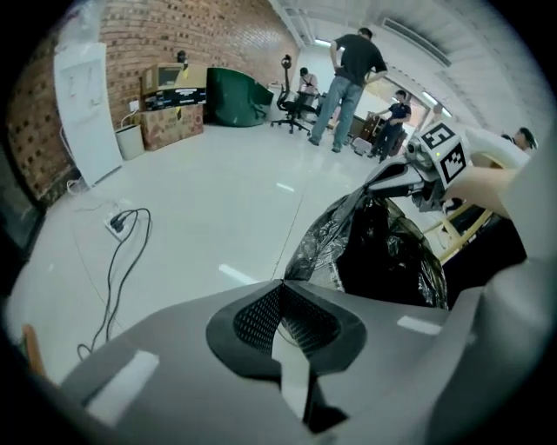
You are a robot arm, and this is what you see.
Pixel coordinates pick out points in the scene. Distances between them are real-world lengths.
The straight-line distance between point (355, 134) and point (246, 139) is 3.54 metres.
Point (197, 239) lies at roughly 0.40 metres from the camera.
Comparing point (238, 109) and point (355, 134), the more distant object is point (355, 134).
